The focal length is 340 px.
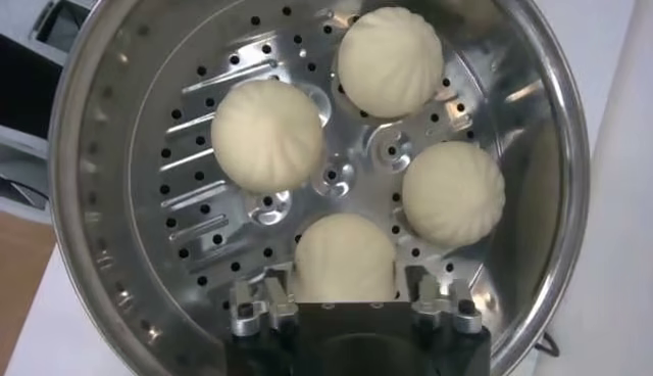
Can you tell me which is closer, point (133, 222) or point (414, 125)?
point (133, 222)

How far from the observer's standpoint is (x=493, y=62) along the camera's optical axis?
23.8 centimetres

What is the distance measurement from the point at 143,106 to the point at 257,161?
0.095m

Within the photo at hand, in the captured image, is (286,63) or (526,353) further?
(286,63)

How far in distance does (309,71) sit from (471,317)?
0.635 ft

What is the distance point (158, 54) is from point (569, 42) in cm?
50.0

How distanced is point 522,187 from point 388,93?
0.116 m

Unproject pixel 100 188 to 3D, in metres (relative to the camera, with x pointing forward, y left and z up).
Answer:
(0.197, 0.135, 0.003)

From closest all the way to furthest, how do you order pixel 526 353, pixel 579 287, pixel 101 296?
pixel 101 296, pixel 526 353, pixel 579 287

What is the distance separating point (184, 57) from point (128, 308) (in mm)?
167

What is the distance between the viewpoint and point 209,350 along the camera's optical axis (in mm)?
217

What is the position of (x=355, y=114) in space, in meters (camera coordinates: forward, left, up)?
(0.253, -0.020, 0.060)

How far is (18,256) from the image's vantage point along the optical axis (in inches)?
39.87

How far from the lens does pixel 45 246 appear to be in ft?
3.357

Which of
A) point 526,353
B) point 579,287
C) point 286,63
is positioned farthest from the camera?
point 579,287

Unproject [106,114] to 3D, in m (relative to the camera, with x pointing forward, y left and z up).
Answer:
(0.197, 0.132, 0.047)

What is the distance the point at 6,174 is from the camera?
32.04 inches

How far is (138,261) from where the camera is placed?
21.4cm

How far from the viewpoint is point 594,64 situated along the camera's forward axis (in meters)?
0.449

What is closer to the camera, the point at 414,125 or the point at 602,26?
the point at 414,125

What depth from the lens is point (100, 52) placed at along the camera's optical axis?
171 millimetres

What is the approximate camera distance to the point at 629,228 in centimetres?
40.0

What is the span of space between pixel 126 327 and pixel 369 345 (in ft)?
0.392
